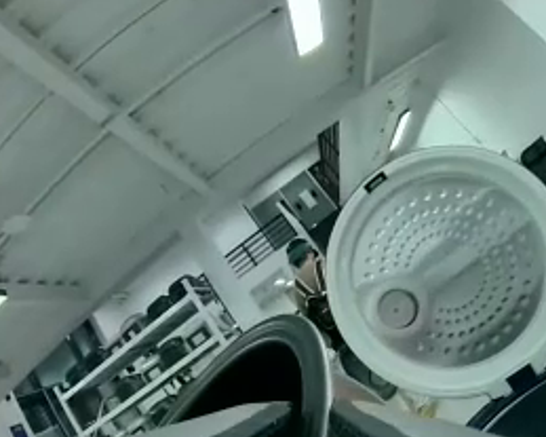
Compare the depth of the spot at pixel x=146, y=286 and the spot at pixel x=213, y=262. Which is farther?
The spot at pixel x=146, y=286
depth check: the spot at pixel x=538, y=201 beyond the spot at pixel x=528, y=3?
No
What's the 3D distance the spot at pixel x=528, y=3 to the spot at pixel x=538, y=201?
Approximately 3.43 m
what depth is the spot at pixel x=525, y=20 at
Approximately 2.11 m
how far the spot at pixel x=213, y=262 from the spot at pixel x=169, y=395
Approximately 1.39 m
Find the real distance, not the image one, between the spot at pixel x=525, y=20 and the spot at pixel x=146, y=286.
Approximately 4.98 m
